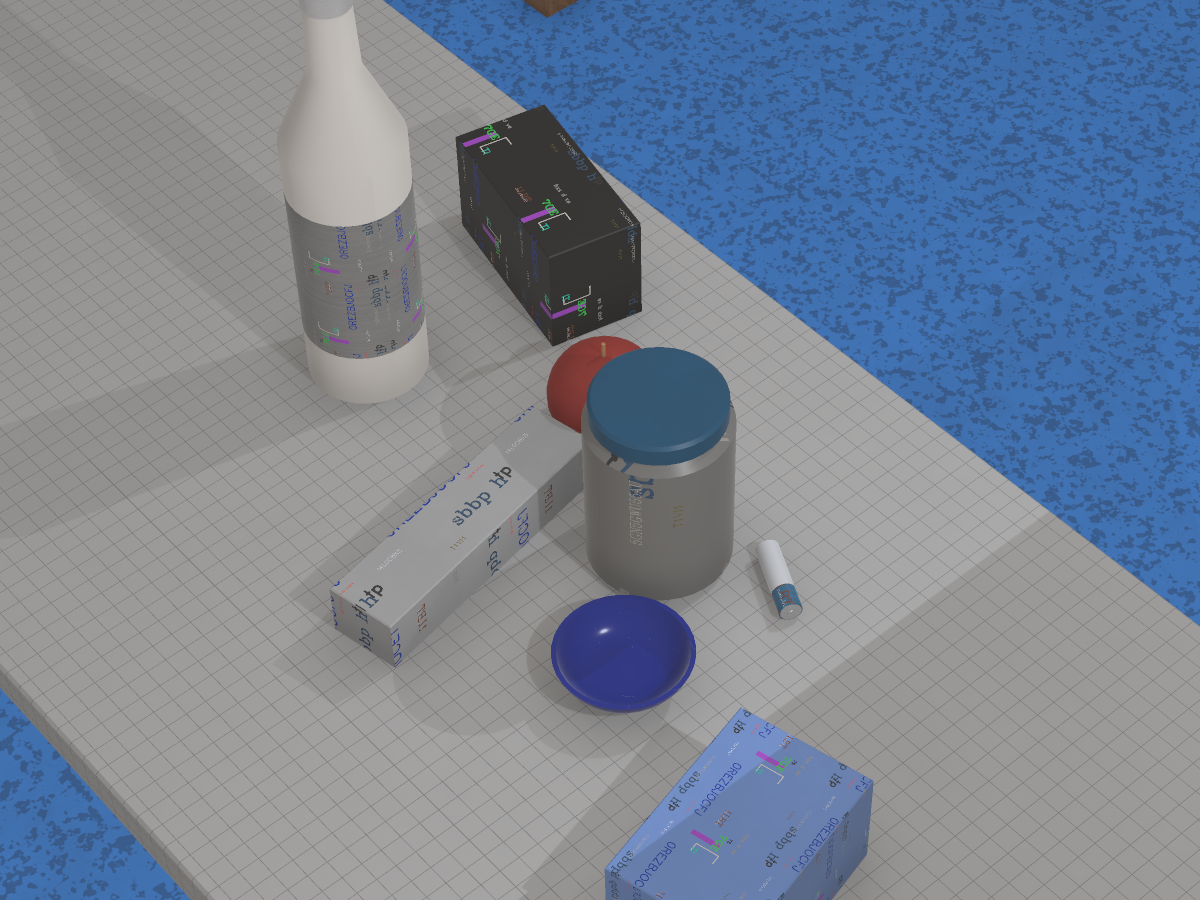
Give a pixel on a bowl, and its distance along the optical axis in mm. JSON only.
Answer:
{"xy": [623, 653], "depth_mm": 1560}

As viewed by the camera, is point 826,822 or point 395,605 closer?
point 826,822

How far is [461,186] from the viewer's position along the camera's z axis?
177.7 cm

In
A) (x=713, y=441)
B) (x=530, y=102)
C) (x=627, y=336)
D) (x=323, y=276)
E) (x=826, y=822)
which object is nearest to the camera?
(x=826, y=822)

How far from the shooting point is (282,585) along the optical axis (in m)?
1.604

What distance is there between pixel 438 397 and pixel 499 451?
9.8 cm

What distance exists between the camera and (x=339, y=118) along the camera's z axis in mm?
1548

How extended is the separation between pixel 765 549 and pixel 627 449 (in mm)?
141

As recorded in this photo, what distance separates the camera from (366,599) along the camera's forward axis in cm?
154.7

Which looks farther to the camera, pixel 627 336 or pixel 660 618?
pixel 627 336

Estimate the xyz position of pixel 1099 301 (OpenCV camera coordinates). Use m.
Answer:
(0.546, -0.162, 2.998)

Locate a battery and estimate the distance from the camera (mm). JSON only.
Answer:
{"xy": [778, 579], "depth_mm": 1581}

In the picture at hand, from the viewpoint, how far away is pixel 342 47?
1.523 metres

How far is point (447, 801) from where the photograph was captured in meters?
1.499

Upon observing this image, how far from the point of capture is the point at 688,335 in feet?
5.691

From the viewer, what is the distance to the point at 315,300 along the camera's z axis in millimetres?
1645

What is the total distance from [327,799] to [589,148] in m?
1.772

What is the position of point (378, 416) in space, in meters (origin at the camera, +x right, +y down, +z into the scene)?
(-0.137, -0.021, 1.693)

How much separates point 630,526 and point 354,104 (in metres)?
0.284
